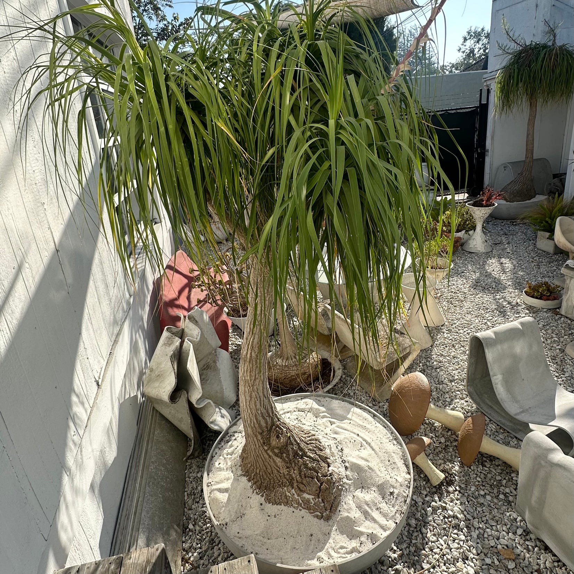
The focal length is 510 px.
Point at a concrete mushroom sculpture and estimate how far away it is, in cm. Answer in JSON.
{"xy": [418, 406], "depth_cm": 250.4}
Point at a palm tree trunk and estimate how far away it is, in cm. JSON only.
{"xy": [269, 435], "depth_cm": 211.8}
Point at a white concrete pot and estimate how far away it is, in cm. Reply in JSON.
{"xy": [428, 305], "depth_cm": 344.0}
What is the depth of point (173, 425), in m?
2.613
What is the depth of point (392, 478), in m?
2.178
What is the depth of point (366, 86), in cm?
162.0
